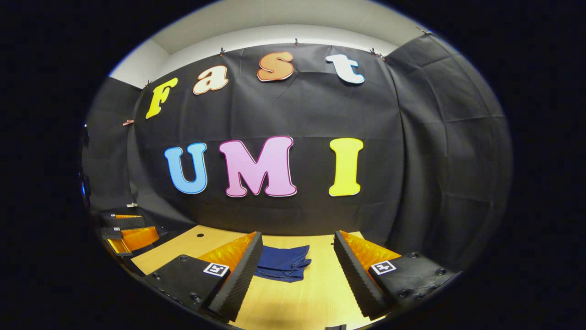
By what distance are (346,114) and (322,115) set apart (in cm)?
12.3

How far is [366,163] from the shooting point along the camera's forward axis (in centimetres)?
68.5

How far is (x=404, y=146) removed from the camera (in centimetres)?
65.9

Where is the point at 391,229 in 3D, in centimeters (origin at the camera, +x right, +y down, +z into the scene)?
(65.3, 46.6, 74.1)

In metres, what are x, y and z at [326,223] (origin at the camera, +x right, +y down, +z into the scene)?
(0.184, 0.348, 0.752)

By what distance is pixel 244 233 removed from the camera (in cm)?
79.6

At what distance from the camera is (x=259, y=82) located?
2.053 feet

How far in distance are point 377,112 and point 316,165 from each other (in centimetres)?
47.7

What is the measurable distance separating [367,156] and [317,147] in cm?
26.8

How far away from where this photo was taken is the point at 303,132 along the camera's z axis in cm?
66.7

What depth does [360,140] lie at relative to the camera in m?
0.666

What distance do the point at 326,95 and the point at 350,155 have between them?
14.13 inches

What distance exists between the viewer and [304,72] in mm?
612

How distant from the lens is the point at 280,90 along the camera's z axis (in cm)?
63.3

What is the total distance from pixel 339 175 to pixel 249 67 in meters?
0.835

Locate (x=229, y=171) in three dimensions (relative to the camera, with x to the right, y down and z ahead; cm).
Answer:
(-33.2, 1.8, 70.7)

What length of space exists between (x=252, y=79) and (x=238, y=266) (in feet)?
2.757

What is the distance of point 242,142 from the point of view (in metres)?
0.678
